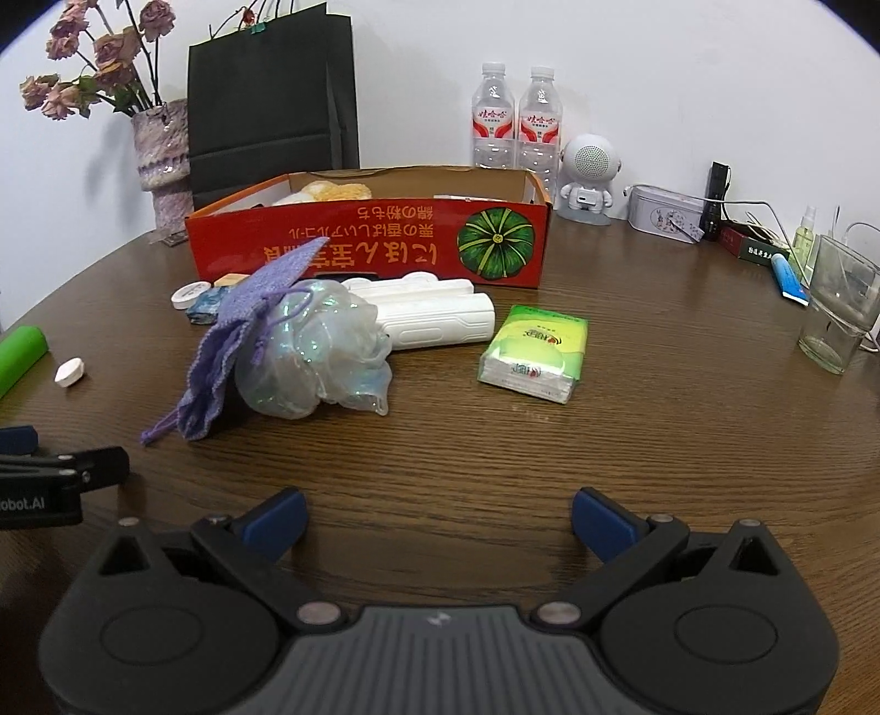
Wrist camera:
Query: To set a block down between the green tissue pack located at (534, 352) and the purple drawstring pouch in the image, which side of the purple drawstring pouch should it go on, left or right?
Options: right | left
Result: right
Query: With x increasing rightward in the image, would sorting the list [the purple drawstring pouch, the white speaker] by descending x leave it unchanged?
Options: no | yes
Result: no
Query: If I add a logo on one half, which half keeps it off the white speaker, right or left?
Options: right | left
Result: left
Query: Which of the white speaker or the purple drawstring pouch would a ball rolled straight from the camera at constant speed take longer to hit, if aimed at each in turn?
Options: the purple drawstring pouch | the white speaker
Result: the white speaker
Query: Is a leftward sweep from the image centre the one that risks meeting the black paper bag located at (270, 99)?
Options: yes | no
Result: yes
